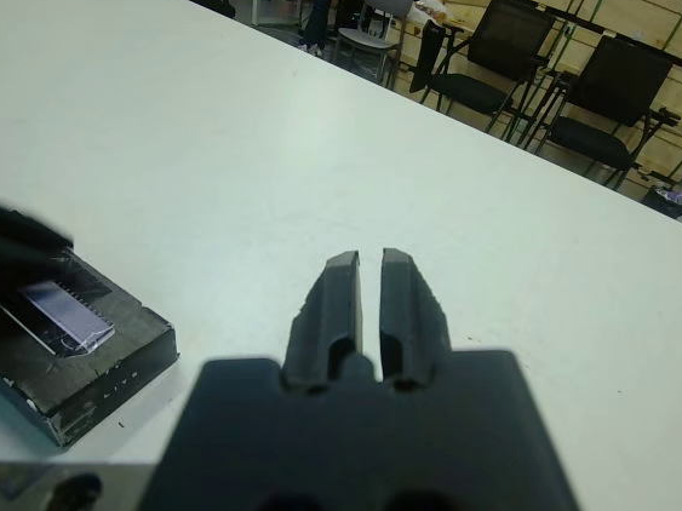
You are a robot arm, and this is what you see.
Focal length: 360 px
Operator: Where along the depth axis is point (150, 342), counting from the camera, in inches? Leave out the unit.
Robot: 6.2
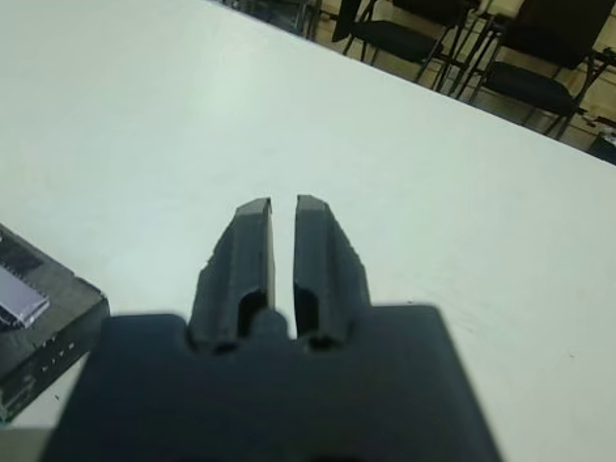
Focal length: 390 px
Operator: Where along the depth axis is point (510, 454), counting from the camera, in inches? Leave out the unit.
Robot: 7.5
